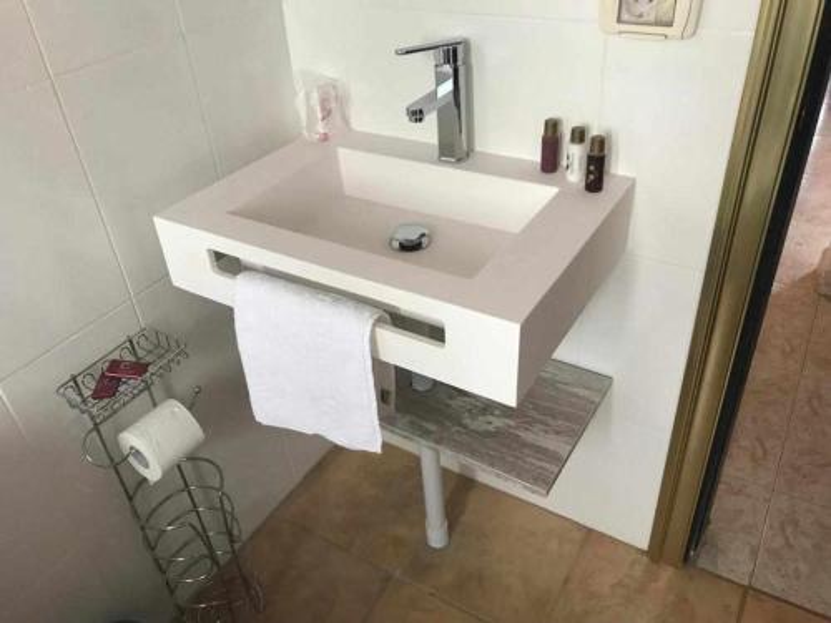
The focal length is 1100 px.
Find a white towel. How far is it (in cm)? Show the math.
Position in the image: (309, 359)
Edges: (245, 271), (376, 451)
Size in the image = sqrt((376 - 245)^2 + (451 - 271)^2) = 223 px
True size: about 30.2 cm
Depth = focal length * true size / size in the image = 1100 * 30.2 / 223 = 149.0 cm
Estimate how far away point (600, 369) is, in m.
1.778
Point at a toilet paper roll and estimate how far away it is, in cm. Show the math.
Position in the image: (160, 439)
Edges: (130, 462), (191, 416)
Size in the image = sqrt((191 - 130)^2 + (462 - 416)^2) = 76 px
True size: about 11.3 cm
Depth = focal length * true size / size in the image = 1100 * 11.3 / 76 = 163.6 cm
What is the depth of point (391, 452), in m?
2.236
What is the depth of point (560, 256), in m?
1.413
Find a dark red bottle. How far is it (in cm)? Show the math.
Position in the image: (595, 163)
Edges: (592, 191), (599, 135)
Size in the image = sqrt((599 - 592)^2 + (191 - 135)^2) = 56 px
True size: about 7.8 cm
Depth = focal length * true size / size in the image = 1100 * 7.8 / 56 = 153.2 cm
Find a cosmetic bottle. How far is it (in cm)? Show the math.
Position in the image: (575, 156)
Edges: (575, 183), (577, 127)
Size in the image = sqrt((577 - 575)^2 + (183 - 127)^2) = 56 px
True size: about 7.9 cm
Depth = focal length * true size / size in the image = 1100 * 7.9 / 56 = 155.2 cm
